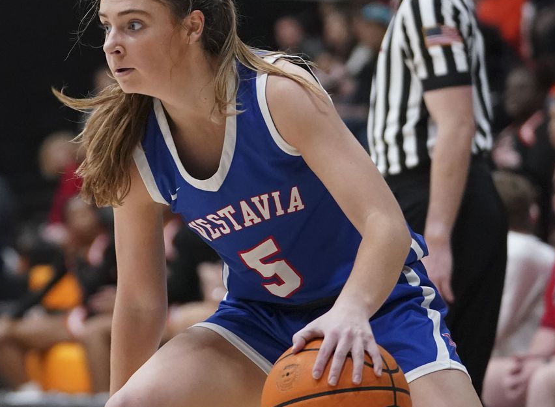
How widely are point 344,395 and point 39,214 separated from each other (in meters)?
18.7

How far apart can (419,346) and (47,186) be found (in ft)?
60.7

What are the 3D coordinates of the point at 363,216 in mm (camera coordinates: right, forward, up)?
(178, 4920, -26)

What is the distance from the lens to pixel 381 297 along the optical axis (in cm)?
479

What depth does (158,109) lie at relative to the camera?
555 centimetres

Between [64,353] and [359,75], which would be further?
[359,75]

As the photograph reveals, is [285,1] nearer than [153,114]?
No

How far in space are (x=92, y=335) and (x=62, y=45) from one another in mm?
11690

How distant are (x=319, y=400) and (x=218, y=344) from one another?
911mm

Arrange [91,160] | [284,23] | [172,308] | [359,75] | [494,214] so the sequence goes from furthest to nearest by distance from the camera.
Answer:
1. [284,23]
2. [359,75]
3. [172,308]
4. [494,214]
5. [91,160]

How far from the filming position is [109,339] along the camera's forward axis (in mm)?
12883

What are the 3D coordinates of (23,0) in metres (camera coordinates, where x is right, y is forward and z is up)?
(-2.50, 23.48, 2.00)

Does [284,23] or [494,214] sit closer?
[494,214]

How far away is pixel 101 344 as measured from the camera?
12790 mm

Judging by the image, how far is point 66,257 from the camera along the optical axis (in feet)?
48.4

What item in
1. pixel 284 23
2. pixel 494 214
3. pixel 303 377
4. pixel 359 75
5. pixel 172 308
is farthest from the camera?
pixel 284 23

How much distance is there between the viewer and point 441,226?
6.38 m

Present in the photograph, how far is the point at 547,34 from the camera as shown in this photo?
1699cm

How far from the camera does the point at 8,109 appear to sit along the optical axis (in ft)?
78.9

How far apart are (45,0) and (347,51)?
16.9 feet

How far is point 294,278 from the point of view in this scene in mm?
5467

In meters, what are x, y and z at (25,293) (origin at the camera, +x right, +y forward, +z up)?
(-1.85, 17.45, -0.66)

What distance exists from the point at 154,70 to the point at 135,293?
74cm
